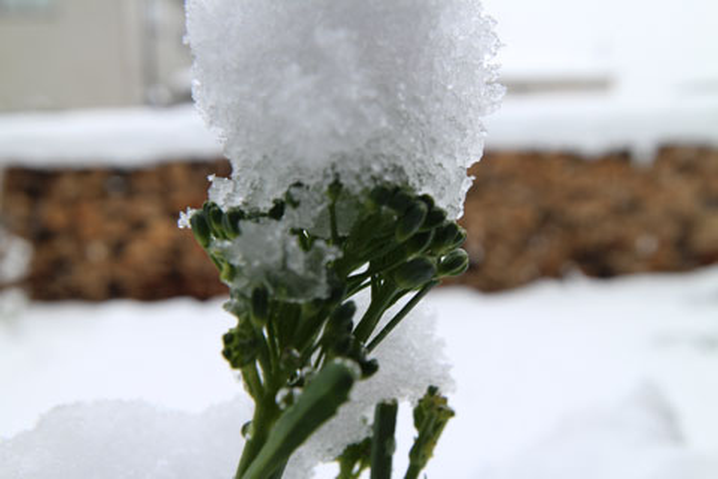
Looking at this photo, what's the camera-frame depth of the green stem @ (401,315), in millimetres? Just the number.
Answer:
166
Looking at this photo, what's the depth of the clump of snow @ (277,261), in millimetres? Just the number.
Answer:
142
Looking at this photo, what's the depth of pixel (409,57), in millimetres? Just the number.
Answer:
158
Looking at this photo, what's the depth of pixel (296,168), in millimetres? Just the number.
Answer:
151
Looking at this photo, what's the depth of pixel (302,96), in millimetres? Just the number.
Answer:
147
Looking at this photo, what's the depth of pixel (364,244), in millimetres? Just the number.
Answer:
156
